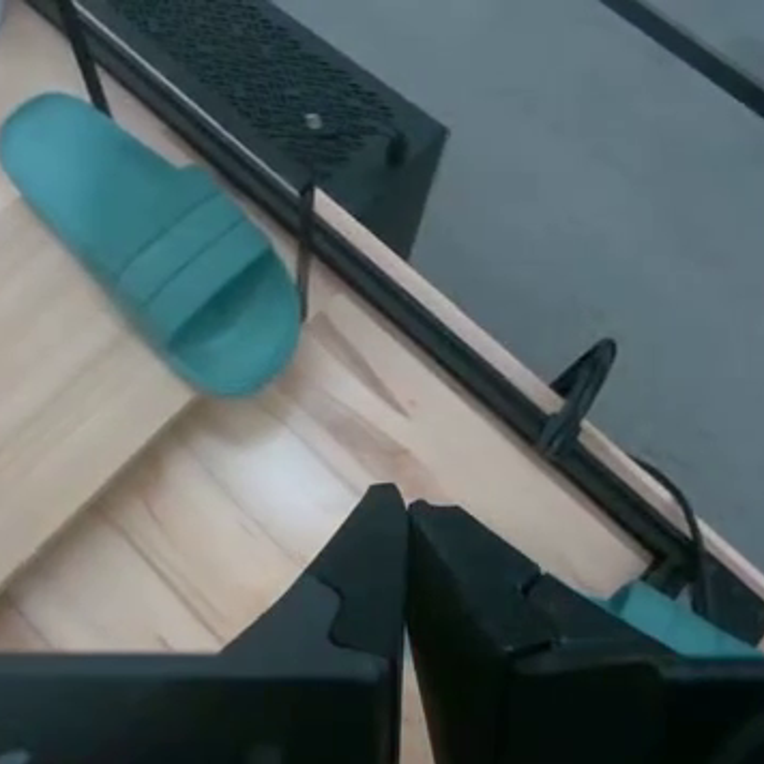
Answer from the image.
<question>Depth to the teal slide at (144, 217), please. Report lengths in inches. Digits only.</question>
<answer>16.7</answer>
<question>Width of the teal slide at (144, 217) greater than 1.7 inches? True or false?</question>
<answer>True.</answer>
